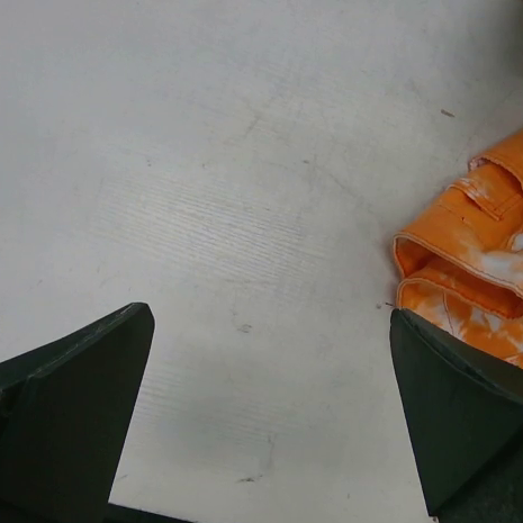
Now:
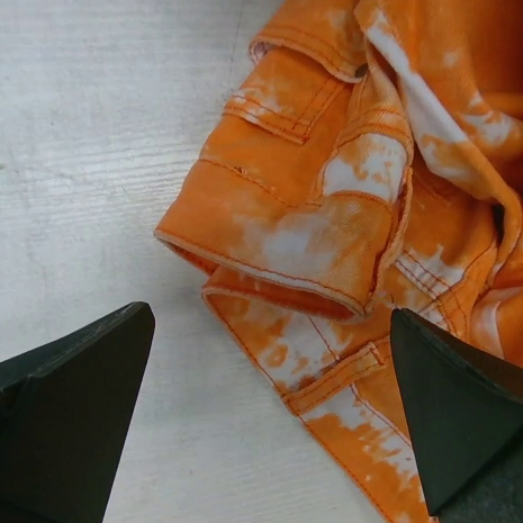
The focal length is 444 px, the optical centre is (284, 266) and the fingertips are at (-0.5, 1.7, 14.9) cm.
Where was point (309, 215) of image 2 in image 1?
[511, 254]
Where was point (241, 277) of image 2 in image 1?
[443, 277]
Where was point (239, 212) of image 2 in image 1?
[463, 239]
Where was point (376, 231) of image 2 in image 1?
out of view
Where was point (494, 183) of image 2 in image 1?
out of view
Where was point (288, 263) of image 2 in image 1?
[496, 272]
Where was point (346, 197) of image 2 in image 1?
out of view
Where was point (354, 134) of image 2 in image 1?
out of view
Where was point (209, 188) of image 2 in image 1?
[444, 221]
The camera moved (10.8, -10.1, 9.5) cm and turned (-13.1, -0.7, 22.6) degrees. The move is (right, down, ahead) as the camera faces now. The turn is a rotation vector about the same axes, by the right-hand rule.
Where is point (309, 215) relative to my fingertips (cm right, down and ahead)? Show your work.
Match in image 1: (511, 254)
Lens distortion: small
Without the rotation = (511, 254) rotated by (13.1, 0.7, -22.6) degrees = (487, 57)
Parallax in x = 487 - 309 = 178 px
Pixels from centre = 487 - 284 = 203 px
Depth = (focal length · move right - pixels from centre · move ahead) / parallax = (444 · 10.8 - 203 · 9.5) / 178 = (4795.2 - 1928.5) / 178 = 2866.7 / 178 = 16.1 cm
Right of the camera = (x - centre x) · depth / focal length = (309 - 284) · 16.1 / 444 = 0.9 cm
Down from the camera = (y - centre y) · depth / focal length = (215 - 266) · 16.1 / 444 = -1.8 cm
Offset = (right, down, depth) - fingertips = (0.9, -1.8, 16.1) - (-0.5, 1.7, 14.9) = (1.4, -3.5, 1.2) cm
Between the fingers? no
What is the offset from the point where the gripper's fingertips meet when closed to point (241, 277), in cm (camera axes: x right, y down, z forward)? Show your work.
Match in image 1: (443, 277)
Lens distortion: small
Without the rotation = (443, 277) rotated by (13.1, 0.7, -22.6) degrees = (426, 110)
Parallax in x = 426 - 241 = 185 px
Pixels from centre = 426 - 284 = 142 px
Depth = (focal length · move right - pixels from centre · move ahead) / parallax = (444 · 10.8 - 142 · 9.5) / 185 = (4795.2 - 1349) / 185 = 3446.2 / 185 = 18.6 cm
Right of the camera = (x - centre x) · depth / focal length = (241 - 284) · 18.6 / 444 = -1.8 cm
Down from the camera = (y - centre y) · depth / focal length = (277 - 266) · 18.6 / 444 = 0.5 cm
Offset = (right, down, depth) - fingertips = (-1.8, 0.5, 18.6) - (-0.5, 1.7, 14.9) = (-1.3, -1.2, 3.7) cm
Between the fingers? no
